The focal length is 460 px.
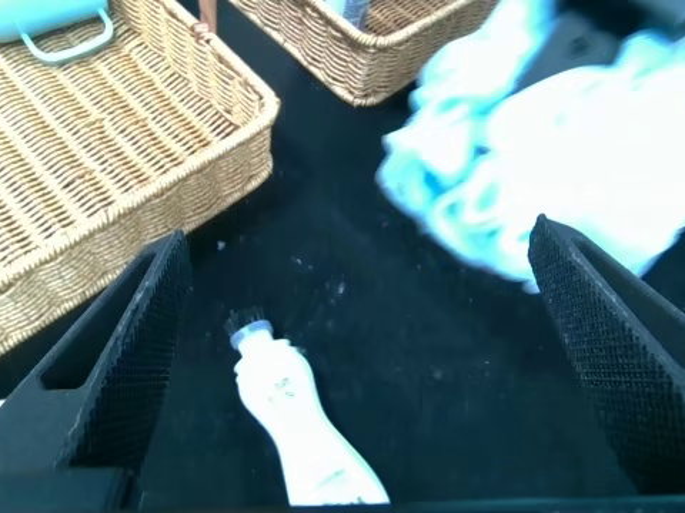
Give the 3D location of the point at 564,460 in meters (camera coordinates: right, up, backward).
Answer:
(0.139, -0.128, -0.294)

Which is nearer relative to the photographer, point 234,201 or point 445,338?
point 445,338

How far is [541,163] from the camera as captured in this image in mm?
168

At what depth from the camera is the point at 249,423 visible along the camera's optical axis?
274mm

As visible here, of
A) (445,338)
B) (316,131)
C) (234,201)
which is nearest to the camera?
(445,338)

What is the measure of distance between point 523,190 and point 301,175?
0.22m

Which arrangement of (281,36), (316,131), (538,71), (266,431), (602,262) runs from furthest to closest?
1. (281,36)
2. (316,131)
3. (266,431)
4. (538,71)
5. (602,262)

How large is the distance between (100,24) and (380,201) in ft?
0.95

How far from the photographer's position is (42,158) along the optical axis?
0.33 m

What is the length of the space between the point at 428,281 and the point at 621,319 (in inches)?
10.10

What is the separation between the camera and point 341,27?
362 millimetres

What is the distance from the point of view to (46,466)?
0.06m

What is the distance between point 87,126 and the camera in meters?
0.35

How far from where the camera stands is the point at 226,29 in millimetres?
430

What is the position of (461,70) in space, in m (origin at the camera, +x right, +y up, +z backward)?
(0.050, 0.079, -0.196)

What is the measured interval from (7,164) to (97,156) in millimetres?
61

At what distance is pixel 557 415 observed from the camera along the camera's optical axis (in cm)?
30.8

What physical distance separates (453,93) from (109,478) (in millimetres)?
182

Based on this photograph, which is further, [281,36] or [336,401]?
[281,36]

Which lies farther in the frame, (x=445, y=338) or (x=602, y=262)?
(x=445, y=338)

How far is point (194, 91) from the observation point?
37.6 cm

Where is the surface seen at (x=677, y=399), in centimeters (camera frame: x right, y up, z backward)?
(5.1, -2.2, -7.2)

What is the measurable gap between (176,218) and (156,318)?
221mm
